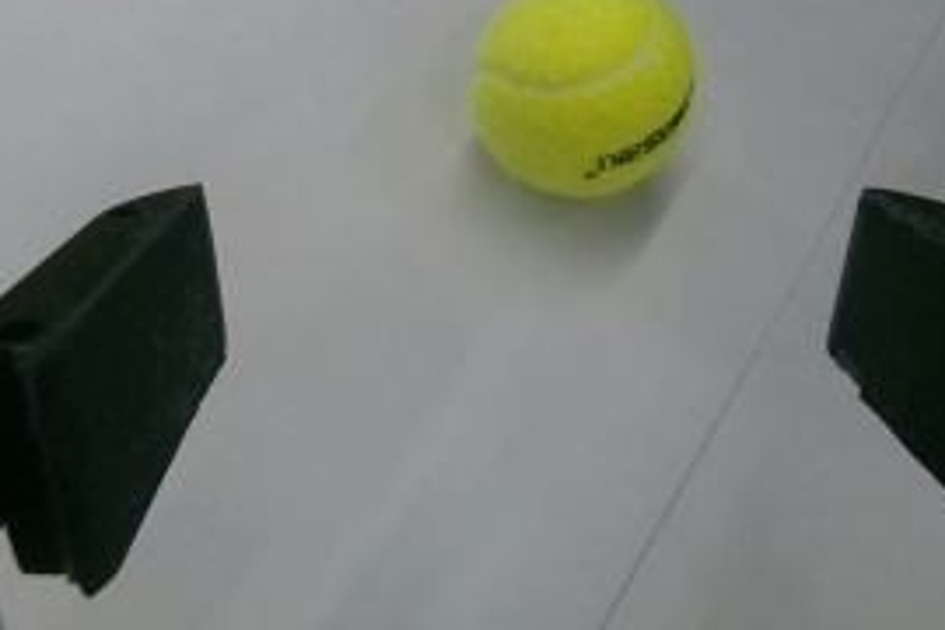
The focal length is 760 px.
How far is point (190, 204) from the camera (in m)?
0.09
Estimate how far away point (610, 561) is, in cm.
19.5
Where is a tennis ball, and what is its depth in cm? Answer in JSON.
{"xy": [586, 75], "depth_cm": 19.9}
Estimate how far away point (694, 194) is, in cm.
25.8
